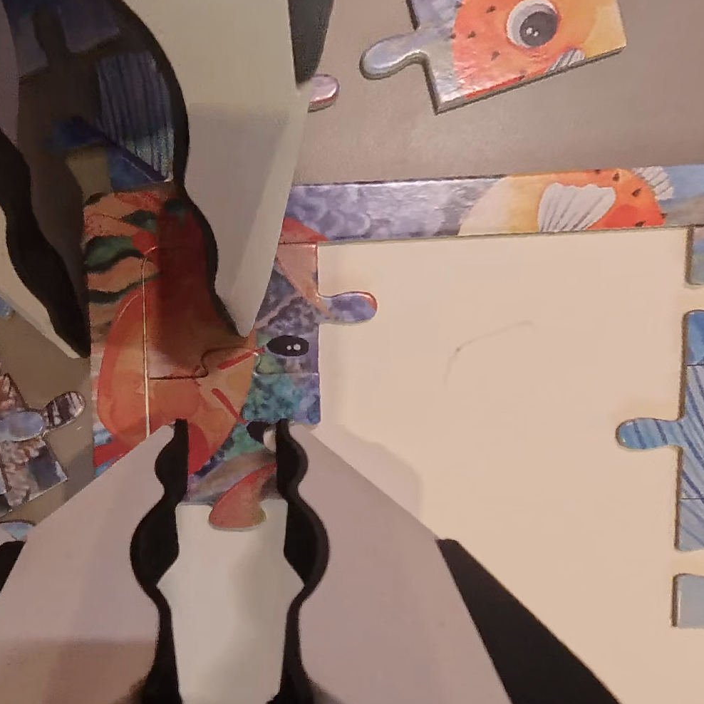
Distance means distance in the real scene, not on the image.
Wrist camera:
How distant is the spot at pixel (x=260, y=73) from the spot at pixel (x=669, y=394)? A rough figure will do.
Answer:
5 inches
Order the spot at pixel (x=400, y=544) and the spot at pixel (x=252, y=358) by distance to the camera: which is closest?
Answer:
The spot at pixel (x=400, y=544)
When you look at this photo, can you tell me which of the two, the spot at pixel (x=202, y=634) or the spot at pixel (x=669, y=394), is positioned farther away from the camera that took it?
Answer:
The spot at pixel (x=669, y=394)
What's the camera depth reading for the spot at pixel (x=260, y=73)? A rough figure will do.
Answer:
4 inches
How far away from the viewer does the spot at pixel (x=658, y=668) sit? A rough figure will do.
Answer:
6 inches
